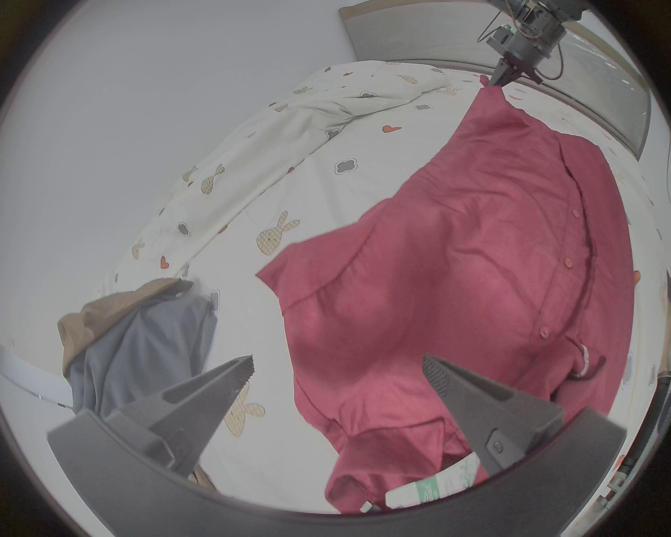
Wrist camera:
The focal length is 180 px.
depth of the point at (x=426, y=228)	14.4 centimetres
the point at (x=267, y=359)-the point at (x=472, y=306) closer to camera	The point at (x=472, y=306)
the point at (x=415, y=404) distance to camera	13.0 centimetres
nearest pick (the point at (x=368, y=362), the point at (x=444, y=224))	The point at (x=368, y=362)
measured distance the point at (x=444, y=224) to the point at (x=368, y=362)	13.1 centimetres
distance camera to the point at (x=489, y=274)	14.5 centimetres
